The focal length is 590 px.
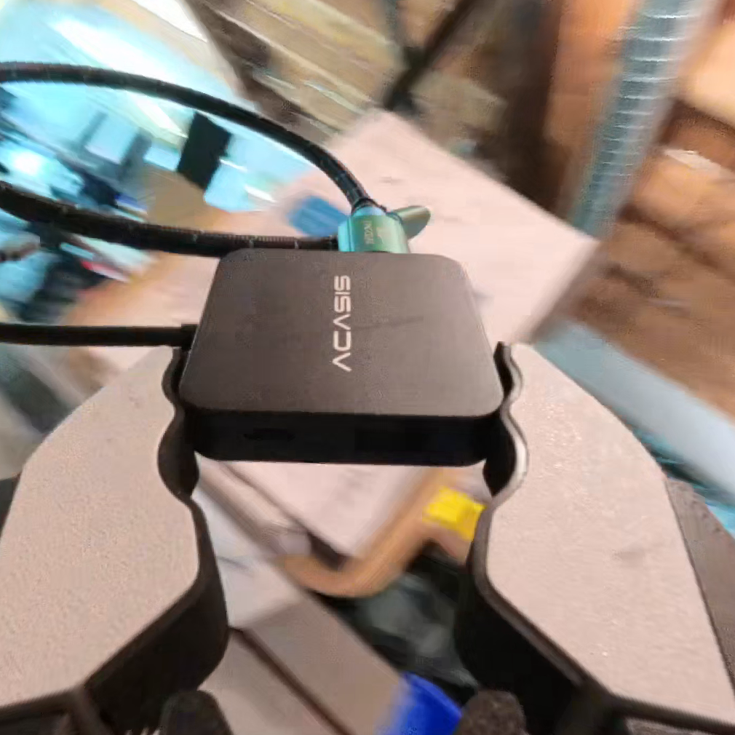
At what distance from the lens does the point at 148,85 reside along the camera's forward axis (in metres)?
0.211

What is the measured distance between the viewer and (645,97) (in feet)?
9.163

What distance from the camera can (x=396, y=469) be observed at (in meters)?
0.465

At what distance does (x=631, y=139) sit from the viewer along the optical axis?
3.134 m

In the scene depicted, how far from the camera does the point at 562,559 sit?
0.252 feet

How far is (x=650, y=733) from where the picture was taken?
0.192 feet

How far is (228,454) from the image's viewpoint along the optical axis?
0.109 meters

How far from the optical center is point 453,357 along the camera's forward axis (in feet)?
0.384

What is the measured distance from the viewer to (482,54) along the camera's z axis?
14.698 ft
